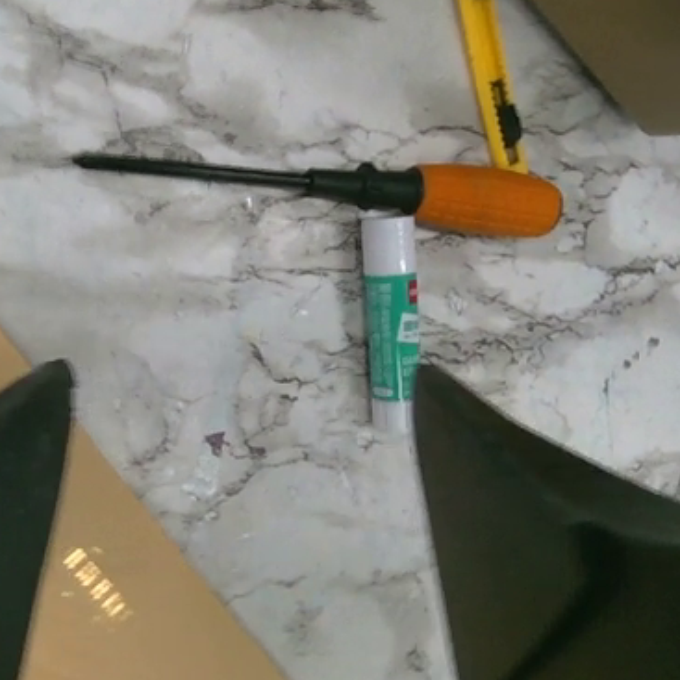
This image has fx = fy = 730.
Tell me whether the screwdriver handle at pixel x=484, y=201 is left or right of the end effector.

right

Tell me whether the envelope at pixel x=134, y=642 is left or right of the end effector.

left

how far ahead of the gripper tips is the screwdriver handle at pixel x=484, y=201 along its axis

around 12.0 centimeters

